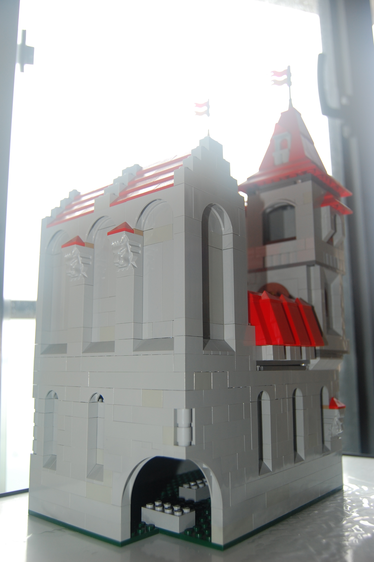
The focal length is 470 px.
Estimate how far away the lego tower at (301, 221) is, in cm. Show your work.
Edges: (294, 107), (294, 358)
Actual span ≈ 22.9 cm
Span in the image = 358 − 107 = 251 px
Depth = focal length × actual span / span in the image = 470 × 22.9 / 251 = 42.9 cm
